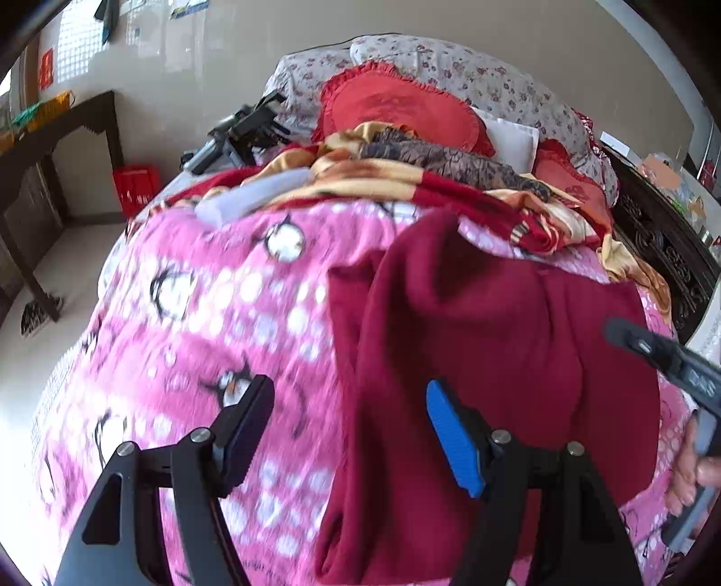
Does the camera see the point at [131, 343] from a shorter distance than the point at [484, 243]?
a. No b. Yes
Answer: b
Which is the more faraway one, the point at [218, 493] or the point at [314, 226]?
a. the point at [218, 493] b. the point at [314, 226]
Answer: b
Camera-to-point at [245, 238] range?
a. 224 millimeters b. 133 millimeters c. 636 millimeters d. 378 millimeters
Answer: a
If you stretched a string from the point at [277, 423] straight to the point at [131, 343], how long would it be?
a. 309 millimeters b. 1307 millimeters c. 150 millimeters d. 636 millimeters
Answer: c
